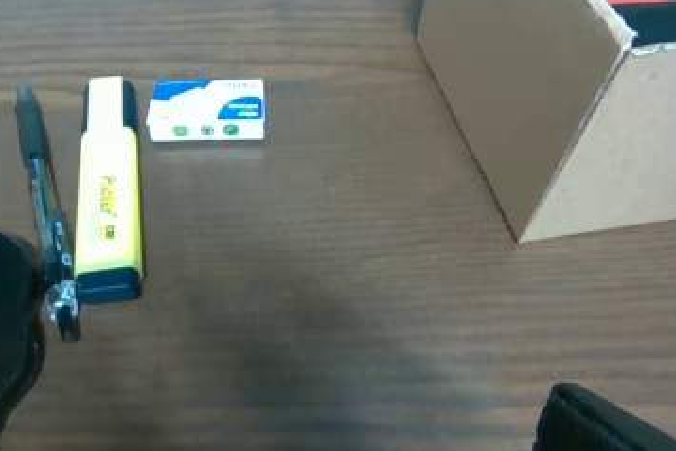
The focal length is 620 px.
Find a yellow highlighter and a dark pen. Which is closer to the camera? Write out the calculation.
Yellow highlighter: pixel (106, 198), depth: about 24.9 cm
Dark pen: pixel (61, 304), depth: about 22.5 cm
Depths: 22.5 < 24.9
Closer to the camera: dark pen
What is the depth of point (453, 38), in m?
0.283
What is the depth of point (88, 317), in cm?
23.4
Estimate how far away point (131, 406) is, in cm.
21.2
